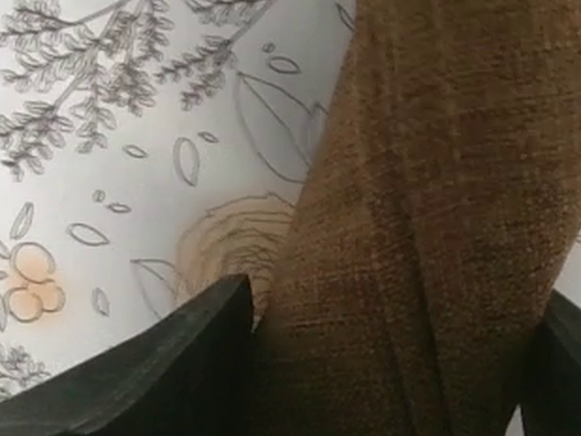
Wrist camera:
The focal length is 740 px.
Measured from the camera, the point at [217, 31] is 6 inches away.
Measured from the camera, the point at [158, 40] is 6 inches away.
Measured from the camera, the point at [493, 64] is 4 inches away.
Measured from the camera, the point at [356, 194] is 5 inches away.
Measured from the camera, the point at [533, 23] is 4 inches away.
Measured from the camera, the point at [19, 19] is 6 inches away.
